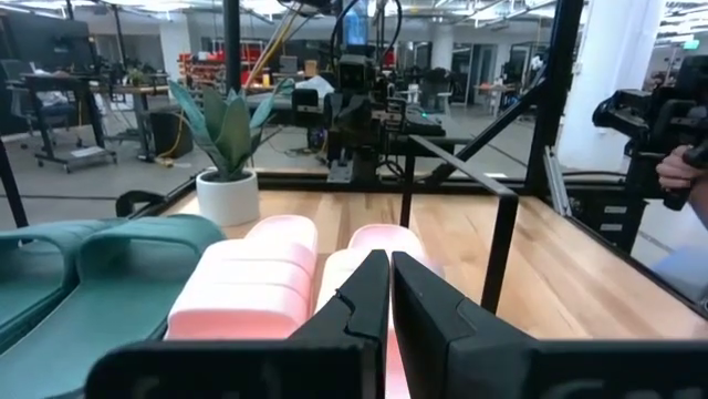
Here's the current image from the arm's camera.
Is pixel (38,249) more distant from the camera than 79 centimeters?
No.
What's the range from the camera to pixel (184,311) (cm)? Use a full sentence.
The range from the camera to pixel (184,311) is 22.1 centimeters.
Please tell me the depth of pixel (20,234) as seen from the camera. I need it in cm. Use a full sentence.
Pixel (20,234) is at a depth of 31.2 centimeters.
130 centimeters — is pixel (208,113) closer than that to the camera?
Yes.
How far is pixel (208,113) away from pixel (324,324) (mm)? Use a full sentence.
Pixel (324,324) lies at a distance from pixel (208,113) of about 592 millimeters.
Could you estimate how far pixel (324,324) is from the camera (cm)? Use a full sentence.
In this image, the depth of pixel (324,324) is roughly 6.3 centimeters.
